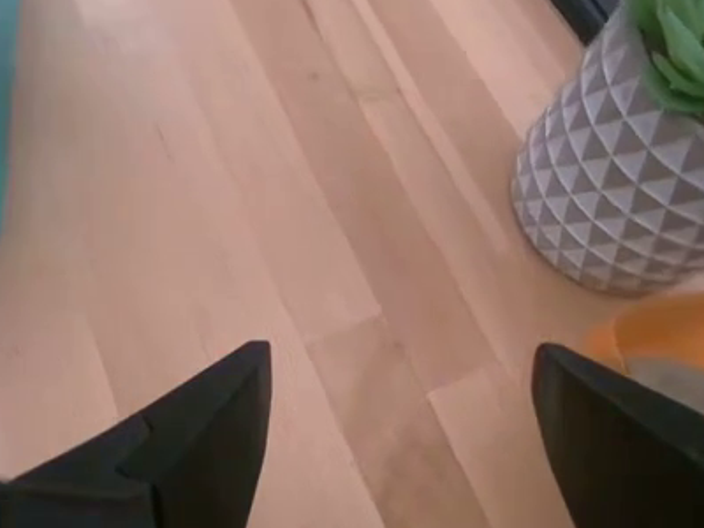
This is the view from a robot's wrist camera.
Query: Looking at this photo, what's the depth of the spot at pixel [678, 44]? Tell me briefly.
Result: 23 centimetres.
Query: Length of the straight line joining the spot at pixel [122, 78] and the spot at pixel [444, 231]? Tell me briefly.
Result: The distance is about 22 centimetres.
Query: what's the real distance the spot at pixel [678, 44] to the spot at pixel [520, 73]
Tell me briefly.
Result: 20 centimetres or so.
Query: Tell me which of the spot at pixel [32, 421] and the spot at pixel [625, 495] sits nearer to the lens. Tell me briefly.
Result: Looks like the spot at pixel [625, 495].
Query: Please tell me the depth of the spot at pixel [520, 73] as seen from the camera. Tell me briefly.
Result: The depth is 42 centimetres.
